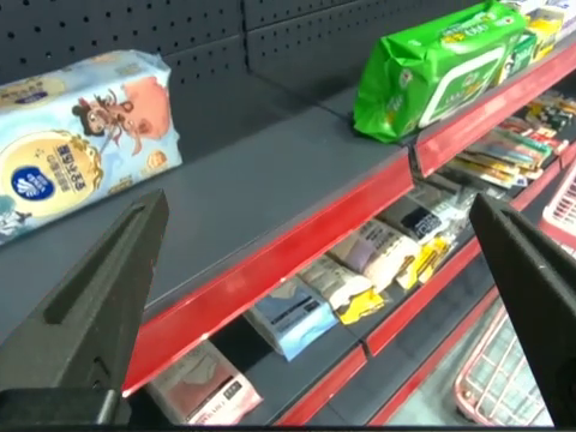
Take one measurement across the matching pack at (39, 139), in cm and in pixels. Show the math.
True size ~ 12.2 cm
Edge pixels: (24, 79), (60, 216)
Apparent size = sqrt((60 - 24)**2 + (216 - 79)**2) = 142 px
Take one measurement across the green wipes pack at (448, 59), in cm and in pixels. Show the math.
True size ~ 22.4 cm
Edge pixels: (353, 108), (526, 19)
Apparent size = sqrt((526 - 353)**2 + (108 - 19)**2) = 195 px
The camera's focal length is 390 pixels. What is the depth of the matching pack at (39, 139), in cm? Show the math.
Distance = focal length * true size / apparent size = 390 * 12.2 / 142 = 33.5 cm
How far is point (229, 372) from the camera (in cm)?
65.4
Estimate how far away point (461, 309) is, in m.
1.241
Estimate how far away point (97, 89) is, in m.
0.327
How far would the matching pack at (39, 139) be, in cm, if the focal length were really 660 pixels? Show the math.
Distance = focal length * true size / apparent size = 660 * 12.2 / 142 = 56.7 cm
